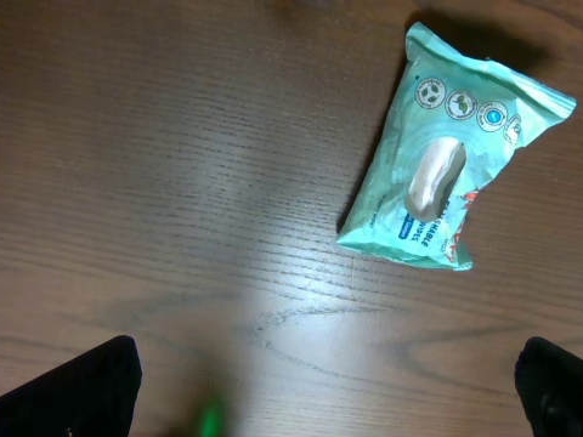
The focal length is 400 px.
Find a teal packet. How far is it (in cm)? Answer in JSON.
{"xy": [471, 109], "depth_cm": 18.1}
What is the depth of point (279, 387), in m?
0.32
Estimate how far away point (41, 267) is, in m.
0.26
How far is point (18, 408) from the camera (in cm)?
6.1
